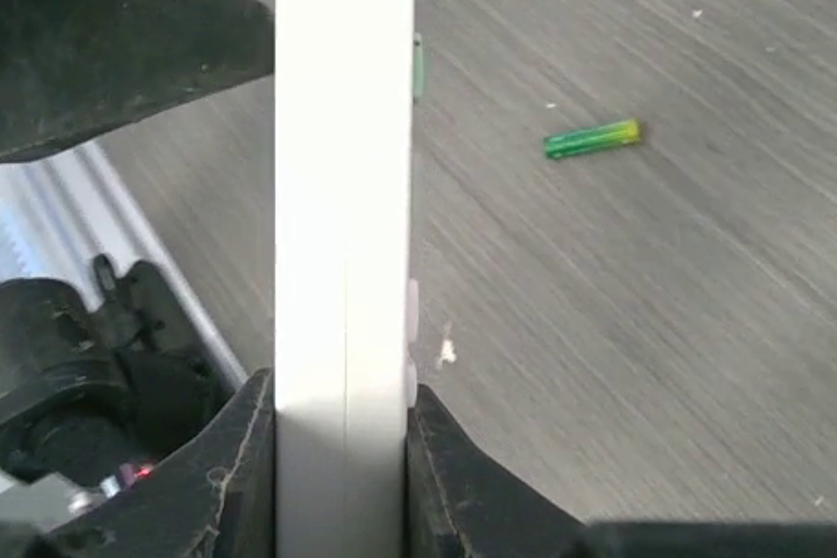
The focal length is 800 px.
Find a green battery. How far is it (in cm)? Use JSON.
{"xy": [568, 145], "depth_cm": 36.4}
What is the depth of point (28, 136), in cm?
16.2
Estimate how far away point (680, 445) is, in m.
0.325
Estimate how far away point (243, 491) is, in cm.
9.1
